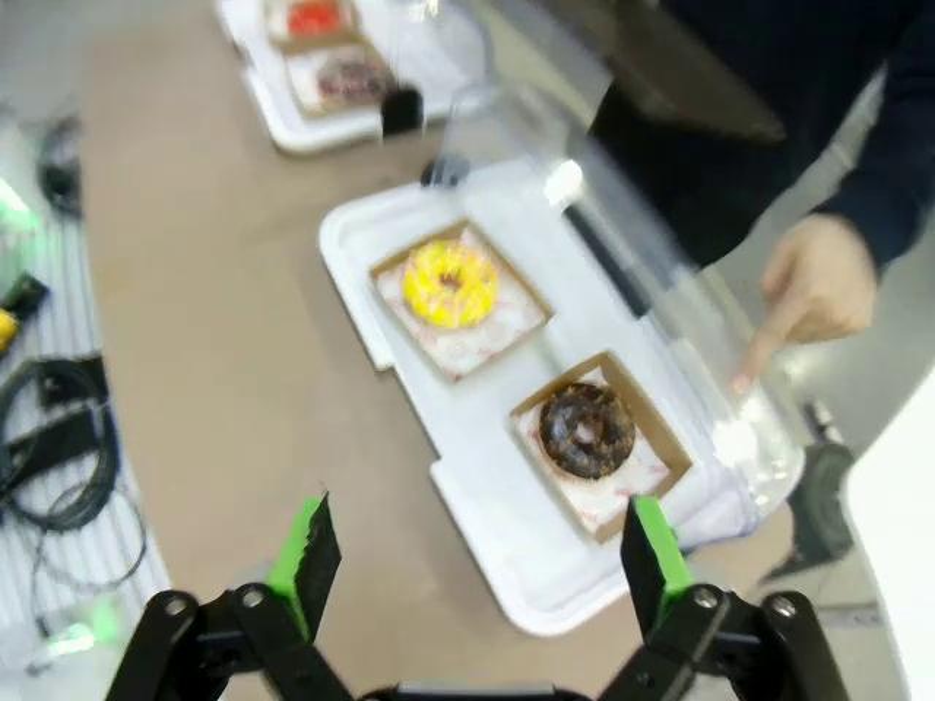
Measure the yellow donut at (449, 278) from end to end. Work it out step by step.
True size ~ 9.1 cm
Opposite edges: (403, 284), (497, 284)
Size in pixels = 497 - 403 = 94 px
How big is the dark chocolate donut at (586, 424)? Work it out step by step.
True size ~ 8.7 cm
Opposite edges: (565, 387), (608, 473)
Size in pixels = sqrt((608 - 565)**2 + (473 - 387)**2) = 96 px
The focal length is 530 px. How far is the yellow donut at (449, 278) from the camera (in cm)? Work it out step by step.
Distance = focal length * true size / size in pixels = 530 * 9.1 / 94 = 51.3 cm
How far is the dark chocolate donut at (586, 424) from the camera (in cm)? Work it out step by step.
Distance = focal length * true size / size in pixels = 530 * 8.7 / 96 = 48.0 cm
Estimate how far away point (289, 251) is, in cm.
52.3
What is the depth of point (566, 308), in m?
0.545
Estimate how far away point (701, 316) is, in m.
0.357
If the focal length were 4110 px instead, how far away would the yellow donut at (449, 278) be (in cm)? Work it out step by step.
Distance = focal length * true size / size in pixels = 4110 * 9.1 / 94 = 397.9 cm
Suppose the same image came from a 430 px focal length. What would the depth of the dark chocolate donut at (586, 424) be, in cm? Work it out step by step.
Distance = focal length * true size / size in pixels = 430 * 8.7 / 96 = 39.0 cm
